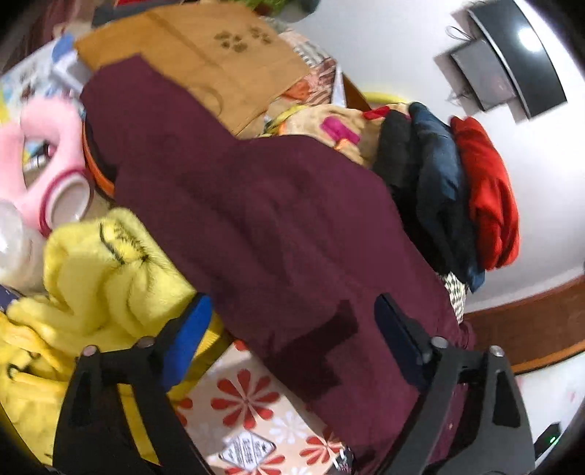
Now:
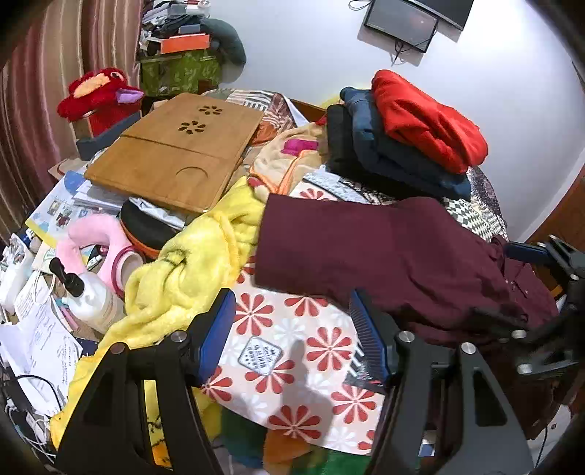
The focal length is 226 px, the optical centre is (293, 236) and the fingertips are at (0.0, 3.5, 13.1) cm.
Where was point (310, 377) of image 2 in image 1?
[297, 471]
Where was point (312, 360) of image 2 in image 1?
[304, 455]
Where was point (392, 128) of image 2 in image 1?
[479, 205]
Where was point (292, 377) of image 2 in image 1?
[278, 471]
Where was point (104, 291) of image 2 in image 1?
[21, 240]
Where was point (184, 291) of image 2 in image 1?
[130, 312]
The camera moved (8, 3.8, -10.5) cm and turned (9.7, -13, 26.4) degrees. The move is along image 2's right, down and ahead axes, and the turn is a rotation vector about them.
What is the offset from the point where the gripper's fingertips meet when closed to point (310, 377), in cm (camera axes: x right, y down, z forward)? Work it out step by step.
In image 1: (297, 471)
Lens distortion: too large to triangulate
Estimated depth ~ 15.6 cm
Right of the camera ~ 1.4 cm
Down from the camera ~ 11.5 cm
From the fingertips = (right, down, depth) - fingertips = (1.4, 11.5, 15.6) - (0.0, 3.5, 13.1) = (1.4, 8.0, 2.5) cm
Between the fingers? no
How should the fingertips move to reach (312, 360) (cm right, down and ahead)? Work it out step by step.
In image 1: (304, 455)
Lens distortion: too large to triangulate
Estimated depth ~ 16.6 cm
Right of the camera ~ 1.6 cm
Down from the camera ~ 10.3 cm
From the fingertips = (right, down, depth) - fingertips = (1.6, 10.3, 16.6) - (0.0, 3.5, 13.1) = (1.6, 6.8, 3.5) cm
Between the fingers? no
